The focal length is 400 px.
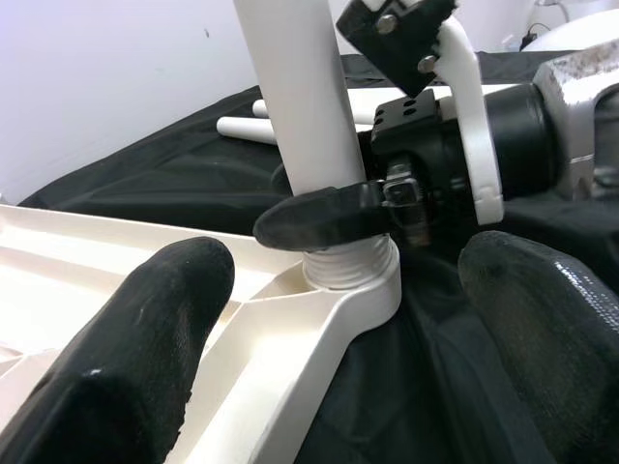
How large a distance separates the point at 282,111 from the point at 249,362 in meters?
0.12

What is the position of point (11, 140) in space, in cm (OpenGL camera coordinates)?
(-37.2, 11.0, -47.7)

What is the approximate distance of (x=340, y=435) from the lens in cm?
16.9

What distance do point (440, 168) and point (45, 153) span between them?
1.766 feet

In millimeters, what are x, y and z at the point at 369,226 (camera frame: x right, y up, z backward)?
(22, 1, -155)

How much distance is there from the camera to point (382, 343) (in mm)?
205

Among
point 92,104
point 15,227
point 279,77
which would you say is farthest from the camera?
point 92,104

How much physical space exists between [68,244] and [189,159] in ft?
0.67

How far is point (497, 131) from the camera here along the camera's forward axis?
14.7 centimetres

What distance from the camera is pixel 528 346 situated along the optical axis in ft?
0.25

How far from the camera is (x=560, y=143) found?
0.14 meters

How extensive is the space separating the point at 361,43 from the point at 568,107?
0.07 metres

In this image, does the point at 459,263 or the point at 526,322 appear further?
the point at 459,263

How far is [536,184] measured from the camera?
0.15m

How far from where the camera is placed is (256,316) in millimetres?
194

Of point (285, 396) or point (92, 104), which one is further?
point (92, 104)

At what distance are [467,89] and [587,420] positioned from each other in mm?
107

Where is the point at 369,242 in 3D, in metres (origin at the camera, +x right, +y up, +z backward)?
(0.025, -0.005, -0.177)

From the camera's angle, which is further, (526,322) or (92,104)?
(92,104)

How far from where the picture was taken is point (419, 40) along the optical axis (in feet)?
0.41

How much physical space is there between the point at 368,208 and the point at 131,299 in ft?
0.34

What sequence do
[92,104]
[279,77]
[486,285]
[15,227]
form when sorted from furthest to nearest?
[92,104] > [15,227] > [279,77] > [486,285]

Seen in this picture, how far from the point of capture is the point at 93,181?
19.92 inches
